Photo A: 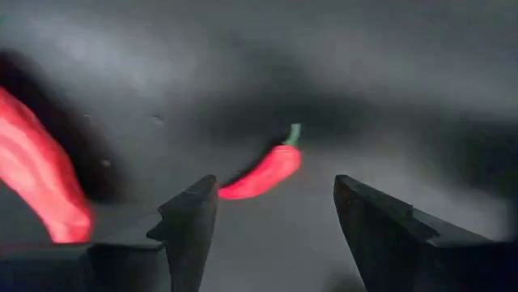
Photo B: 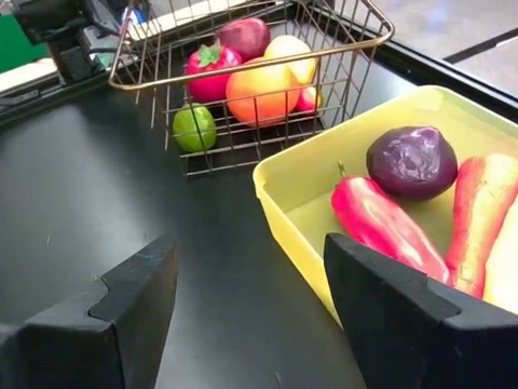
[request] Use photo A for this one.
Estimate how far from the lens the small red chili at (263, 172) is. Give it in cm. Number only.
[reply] 14.4
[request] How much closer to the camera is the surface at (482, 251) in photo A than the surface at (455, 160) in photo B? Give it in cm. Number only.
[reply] 23.9
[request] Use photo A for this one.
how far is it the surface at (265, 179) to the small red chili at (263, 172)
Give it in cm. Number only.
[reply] 0.4
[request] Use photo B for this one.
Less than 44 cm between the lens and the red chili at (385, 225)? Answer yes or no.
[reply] Yes
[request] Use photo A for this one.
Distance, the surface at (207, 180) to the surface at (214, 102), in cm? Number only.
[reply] 6.1
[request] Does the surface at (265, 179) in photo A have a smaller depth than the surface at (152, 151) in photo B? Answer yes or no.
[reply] Yes
